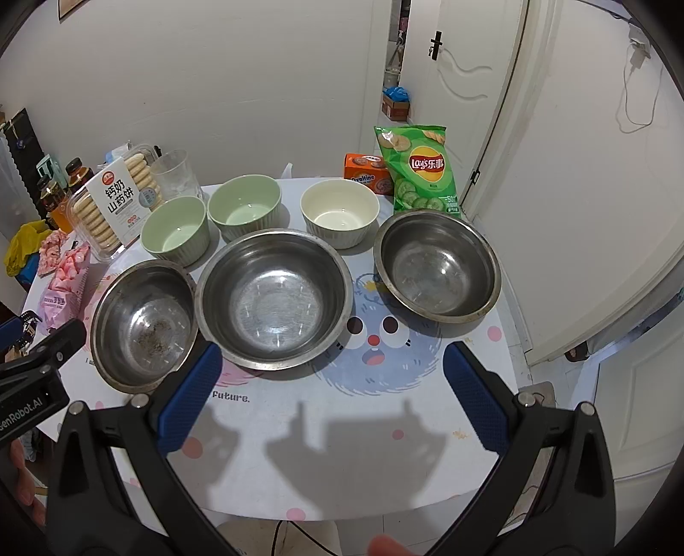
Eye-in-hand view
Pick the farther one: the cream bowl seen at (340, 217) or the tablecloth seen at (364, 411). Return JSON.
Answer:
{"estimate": "cream bowl"}
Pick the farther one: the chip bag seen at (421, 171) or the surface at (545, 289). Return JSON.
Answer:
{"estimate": "surface at (545, 289)"}
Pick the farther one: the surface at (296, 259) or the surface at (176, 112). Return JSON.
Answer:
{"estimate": "surface at (176, 112)"}
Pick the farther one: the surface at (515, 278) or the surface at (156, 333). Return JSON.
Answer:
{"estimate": "surface at (515, 278)"}
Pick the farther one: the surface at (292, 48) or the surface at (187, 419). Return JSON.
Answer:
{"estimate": "surface at (292, 48)"}
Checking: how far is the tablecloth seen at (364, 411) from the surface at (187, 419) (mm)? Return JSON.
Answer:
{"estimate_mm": 236}
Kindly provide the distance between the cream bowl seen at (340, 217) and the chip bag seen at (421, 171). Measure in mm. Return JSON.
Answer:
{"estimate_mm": 153}
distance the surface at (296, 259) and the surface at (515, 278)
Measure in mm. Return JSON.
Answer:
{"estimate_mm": 1247}
